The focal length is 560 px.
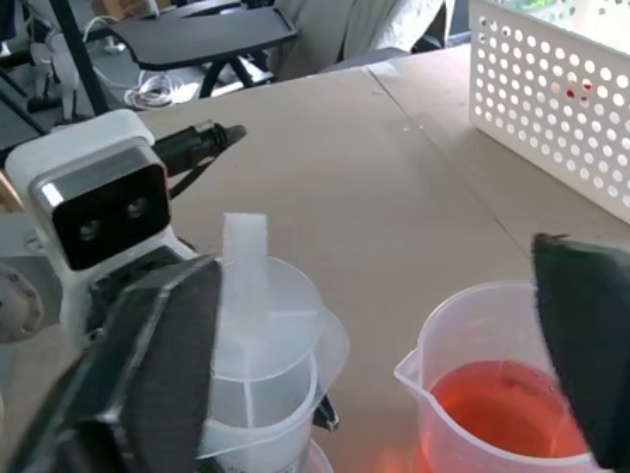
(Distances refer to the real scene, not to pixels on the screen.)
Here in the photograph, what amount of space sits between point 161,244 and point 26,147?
60 mm

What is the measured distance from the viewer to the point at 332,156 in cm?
55.8

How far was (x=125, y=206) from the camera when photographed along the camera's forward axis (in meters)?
0.198

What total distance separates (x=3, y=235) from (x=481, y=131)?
1.488 feet

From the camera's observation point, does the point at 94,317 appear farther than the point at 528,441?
No

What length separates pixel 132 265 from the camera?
0.714ft

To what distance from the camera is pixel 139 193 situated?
0.649 ft

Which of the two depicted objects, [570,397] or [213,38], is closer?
[570,397]

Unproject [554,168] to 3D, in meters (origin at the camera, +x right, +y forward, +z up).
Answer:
(0.213, 0.484, 0.061)

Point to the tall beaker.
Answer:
(504, 404)

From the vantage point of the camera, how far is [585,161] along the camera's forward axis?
0.448 m

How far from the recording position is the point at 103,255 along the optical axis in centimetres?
20.5

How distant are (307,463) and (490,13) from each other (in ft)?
1.360

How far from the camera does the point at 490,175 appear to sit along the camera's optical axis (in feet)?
1.683

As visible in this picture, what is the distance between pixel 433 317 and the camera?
261 mm

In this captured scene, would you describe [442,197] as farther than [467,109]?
No

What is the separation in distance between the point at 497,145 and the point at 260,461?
439mm

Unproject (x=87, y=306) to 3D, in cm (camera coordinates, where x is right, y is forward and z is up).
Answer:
(-8.9, 21.5, -2.7)
